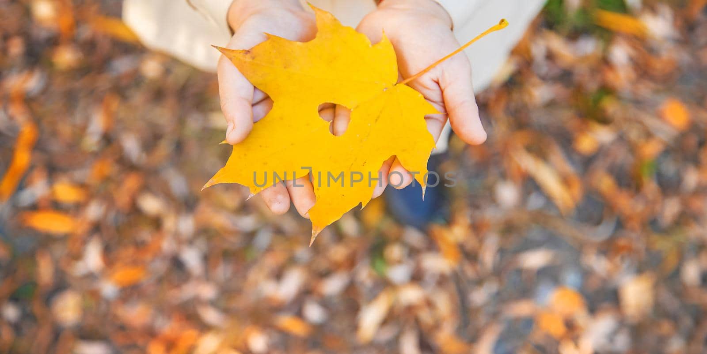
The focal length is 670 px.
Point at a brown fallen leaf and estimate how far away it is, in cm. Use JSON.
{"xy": [546, 179], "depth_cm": 71.0}
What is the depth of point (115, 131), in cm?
71.9
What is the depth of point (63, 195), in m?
0.690
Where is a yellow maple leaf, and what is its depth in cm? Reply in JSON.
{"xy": [310, 136], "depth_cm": 42.5}
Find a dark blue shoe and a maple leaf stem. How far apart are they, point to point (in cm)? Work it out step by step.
Dark blue shoe: at (414, 202), depth ≈ 67.0 cm
Maple leaf stem: at (459, 51), depth ≈ 44.4 cm
Gap in the image plane ≈ 11.0 cm
Depth gap = 67.0 - 44.4 = 22.6 cm
Distance = √(gap in the image plane² + depth gap²) = √(11.0² + 22.6²) = 25.1 cm
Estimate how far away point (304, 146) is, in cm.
42.5
